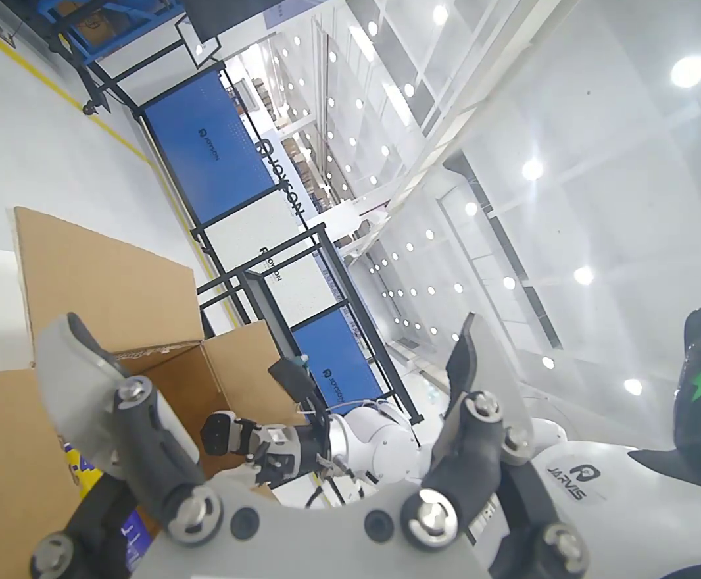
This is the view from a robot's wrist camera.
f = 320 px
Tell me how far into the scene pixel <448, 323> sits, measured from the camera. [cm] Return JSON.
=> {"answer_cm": 749.7}
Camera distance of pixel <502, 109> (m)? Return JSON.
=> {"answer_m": 5.236}
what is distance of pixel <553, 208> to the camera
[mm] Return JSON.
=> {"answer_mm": 5220}
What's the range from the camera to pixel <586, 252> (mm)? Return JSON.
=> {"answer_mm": 5088}
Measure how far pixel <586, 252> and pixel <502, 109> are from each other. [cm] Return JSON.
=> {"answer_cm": 258.3}
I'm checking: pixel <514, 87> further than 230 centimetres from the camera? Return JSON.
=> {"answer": true}
